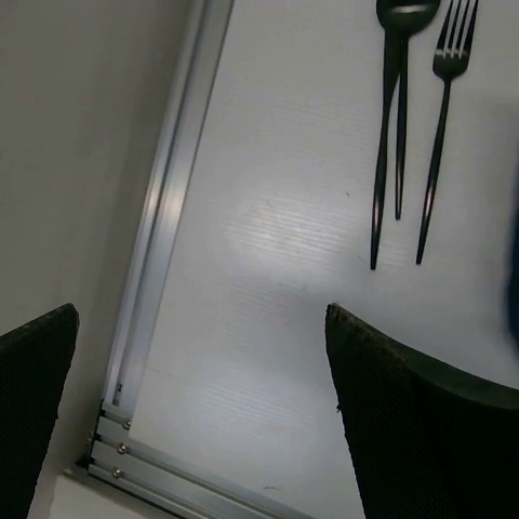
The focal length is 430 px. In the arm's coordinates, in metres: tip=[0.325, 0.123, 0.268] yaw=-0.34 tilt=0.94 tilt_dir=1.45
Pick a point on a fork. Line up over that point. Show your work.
Fork: pixel (450, 62)
Where the gripper would land: (290, 288)
Offset right in the image ≈ 0.133 m
Offset up in the image ≈ 0.190 m
Image right, in the arm's axes = (cos(yaw), sin(yaw)) = (cos(-0.34), sin(-0.34)) = (0.943, -0.333)
Image up, in the arm's axes = (-sin(yaw), cos(yaw)) = (0.333, 0.943)
Move = offset right × image right + offset up × image up = 0.133 × (0.943, -0.333) + 0.190 × (0.333, 0.943) = (0.189, 0.135) m
Goal = tip + move = (0.325, 0.123) + (0.189, 0.135) = (0.514, 0.258) m
Length of the move = √(0.189² + 0.135²) = 0.232 m
Lined up to begin with (within 0.02 m)? 0.232 ≥ 0.02, so no
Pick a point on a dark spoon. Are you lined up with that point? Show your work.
Dark spoon: pixel (407, 16)
Where the gripper would land: (290, 288)
Offset right in the image ≈ 0.099 m
Offset up in the image ≈ 0.230 m
Image right, in the arm's axes = (cos(yaw), sin(yaw)) = (cos(-0.34), sin(-0.34)) = (0.943, -0.333)
Image up, in the arm's axes = (-sin(yaw), cos(yaw)) = (0.333, 0.943)
Move = offset right × image right + offset up × image up = 0.099 × (0.943, -0.333) + 0.230 × (0.333, 0.943) = (0.170, 0.184) m
Goal = tip + move = (0.325, 0.123) + (0.170, 0.184) = (0.495, 0.307) m
Length of the move = √(0.170² + 0.184²) = 0.251 m
Lined up (within 0.02 m)? 0.251 ≥ 0.02, so no
